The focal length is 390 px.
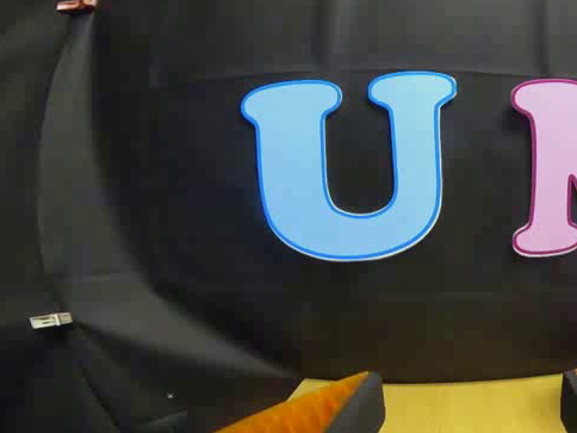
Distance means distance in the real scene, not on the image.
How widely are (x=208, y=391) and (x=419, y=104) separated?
0.68 metres

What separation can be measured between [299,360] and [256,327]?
0.321 ft

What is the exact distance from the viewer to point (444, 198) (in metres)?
0.49

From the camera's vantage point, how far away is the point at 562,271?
44.5 centimetres

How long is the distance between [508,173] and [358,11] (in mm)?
351

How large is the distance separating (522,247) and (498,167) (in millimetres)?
136

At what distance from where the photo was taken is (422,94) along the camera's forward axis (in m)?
0.47

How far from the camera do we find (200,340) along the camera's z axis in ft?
2.20

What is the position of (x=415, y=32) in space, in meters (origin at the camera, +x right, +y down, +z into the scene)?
(0.152, -0.294, 0.459)

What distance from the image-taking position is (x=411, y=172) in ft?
1.60

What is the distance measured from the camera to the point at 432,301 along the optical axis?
527 millimetres

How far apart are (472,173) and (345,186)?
0.18 m

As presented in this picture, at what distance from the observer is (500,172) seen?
1.487 ft

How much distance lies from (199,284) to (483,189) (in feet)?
1.62

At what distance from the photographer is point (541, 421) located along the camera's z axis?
1.298 ft

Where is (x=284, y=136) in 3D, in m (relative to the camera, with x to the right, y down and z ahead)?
(-0.011, -0.127, 0.545)

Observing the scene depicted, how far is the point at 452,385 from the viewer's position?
1.865 feet

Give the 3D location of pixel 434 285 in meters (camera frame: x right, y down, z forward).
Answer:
(0.208, 0.117, 0.520)

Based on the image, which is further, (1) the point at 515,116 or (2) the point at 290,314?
(2) the point at 290,314

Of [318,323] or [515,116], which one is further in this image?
[318,323]
